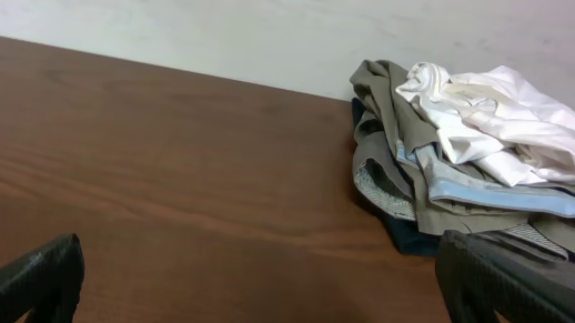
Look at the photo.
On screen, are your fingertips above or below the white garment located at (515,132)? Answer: Below
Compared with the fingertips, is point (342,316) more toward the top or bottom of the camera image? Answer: Bottom
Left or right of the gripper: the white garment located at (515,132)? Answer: Right
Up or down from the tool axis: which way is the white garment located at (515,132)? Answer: Down
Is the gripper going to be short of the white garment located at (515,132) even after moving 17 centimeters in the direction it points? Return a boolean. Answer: True
